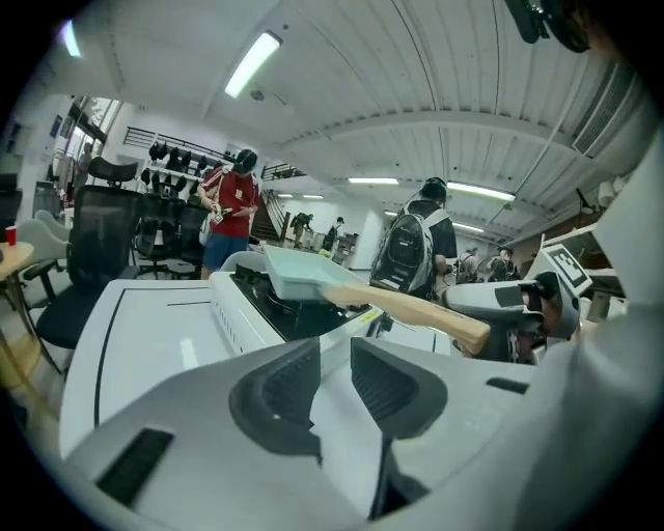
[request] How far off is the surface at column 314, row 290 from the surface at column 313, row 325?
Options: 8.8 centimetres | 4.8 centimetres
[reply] 4.8 centimetres
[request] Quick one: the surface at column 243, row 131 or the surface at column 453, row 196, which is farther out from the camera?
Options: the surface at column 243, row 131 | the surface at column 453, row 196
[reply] the surface at column 453, row 196
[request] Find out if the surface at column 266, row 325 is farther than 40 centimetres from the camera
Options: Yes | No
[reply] No
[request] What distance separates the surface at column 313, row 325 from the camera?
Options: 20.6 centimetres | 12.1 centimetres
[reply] 20.6 centimetres
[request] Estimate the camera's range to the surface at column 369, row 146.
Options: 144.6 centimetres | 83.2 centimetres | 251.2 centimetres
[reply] 251.2 centimetres
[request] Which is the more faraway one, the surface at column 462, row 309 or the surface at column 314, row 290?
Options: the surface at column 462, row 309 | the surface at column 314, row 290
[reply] the surface at column 314, row 290
